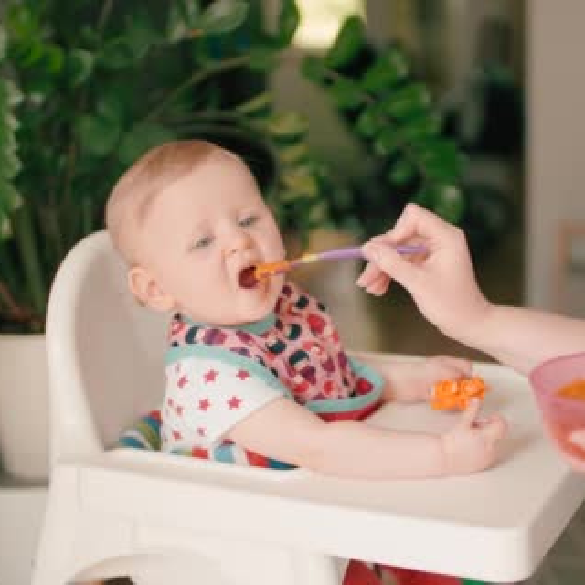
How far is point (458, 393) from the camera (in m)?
1.345
